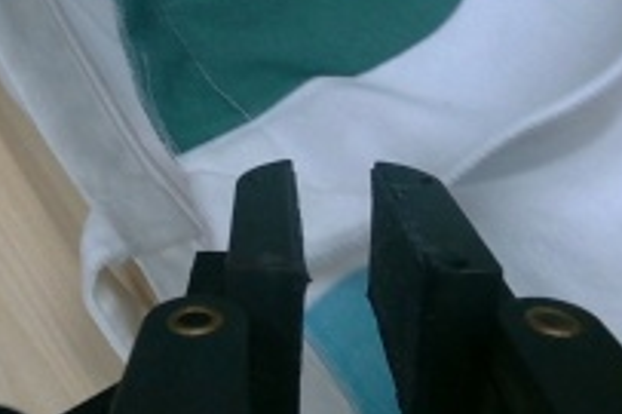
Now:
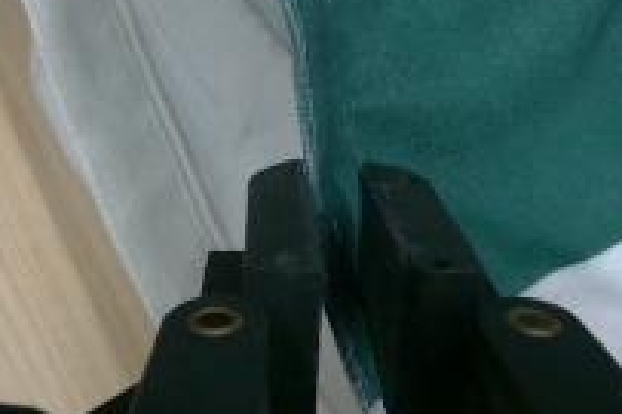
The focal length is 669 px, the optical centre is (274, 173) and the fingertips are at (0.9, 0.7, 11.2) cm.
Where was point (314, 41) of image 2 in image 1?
out of view
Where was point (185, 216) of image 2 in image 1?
[105, 124]
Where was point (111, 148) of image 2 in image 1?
[40, 80]
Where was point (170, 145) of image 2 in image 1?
[85, 74]
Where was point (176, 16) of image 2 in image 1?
out of view
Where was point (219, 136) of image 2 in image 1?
[113, 53]
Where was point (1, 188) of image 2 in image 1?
out of view
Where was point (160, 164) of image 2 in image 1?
[78, 86]
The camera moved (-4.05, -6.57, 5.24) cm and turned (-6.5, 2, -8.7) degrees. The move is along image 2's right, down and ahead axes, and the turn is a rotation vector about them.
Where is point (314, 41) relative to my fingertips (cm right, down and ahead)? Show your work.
Same point in image 1: out of view, so can't triangulate
Depth: about 10.3 cm
Right of the camera = (x - centre x) * depth / focal length = (314 - 274) * 10.3 / 669 = 0.6 cm
Down from the camera = (y - centre y) * depth / focal length = (41 - 173) * 10.3 / 669 = -2.0 cm
Offset = (right, down, depth) - fingertips = (0.6, -2.0, 10.3) - (0.9, 0.7, 11.2) = (-0.3, -2.7, -0.9) cm
Is that point where the fingertips would close? no
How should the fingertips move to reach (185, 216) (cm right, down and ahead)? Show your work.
Same point in image 1: (105, 124)
Lens distortion: small
Corrected for the turn = (105, 124) rotated by (6.5, -2, 8.7) degrees = (92, 18)
Disparity in y = 18 - 216 = -198 px
Pixels from centre = 18 - 173 = -155 px
Depth = (focal length * move down - pixels from centre * move ahead) / disparity = (669 * (-6.57) - (-155) * 5.24) / (-198) = (-4395.33 - (-812.2)) / (-198) = -3583.13 / (-198) = 18.1 cm
Right of the camera = (x - centre x) * depth / focal length = (185 - 274) * 18.1 / 669 = -2.4 cm
Down from the camera = (y - centre y) * depth / focal length = (216 - 173) * 18.1 / 669 = 1.2 cm
Offset = (right, down, depth) - fingertips = (-2.4, 1.2, 18.1) - (0.9, 0.7, 11.2) = (-3.3, 0.5, 6.9) cm
Is that point where the fingertips would close? no
